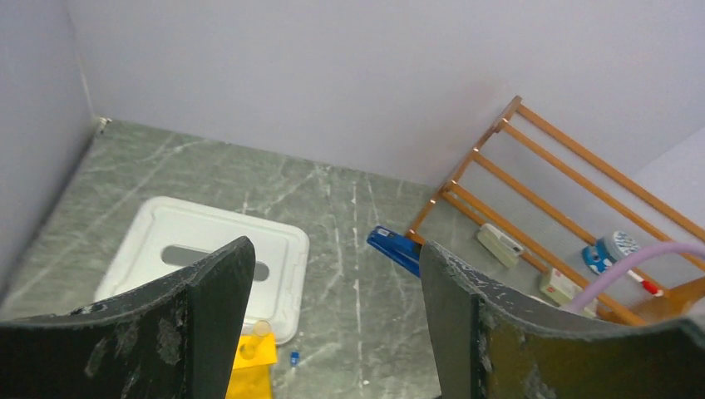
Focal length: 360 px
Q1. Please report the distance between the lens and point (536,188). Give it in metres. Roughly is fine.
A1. 0.83 m

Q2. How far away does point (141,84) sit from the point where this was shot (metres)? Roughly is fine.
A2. 0.64 m

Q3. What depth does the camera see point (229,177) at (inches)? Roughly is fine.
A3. 28 in

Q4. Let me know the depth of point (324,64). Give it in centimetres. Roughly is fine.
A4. 62 cm

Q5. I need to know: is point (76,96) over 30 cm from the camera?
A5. yes

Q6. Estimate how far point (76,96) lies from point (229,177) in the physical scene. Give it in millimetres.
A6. 285 mm

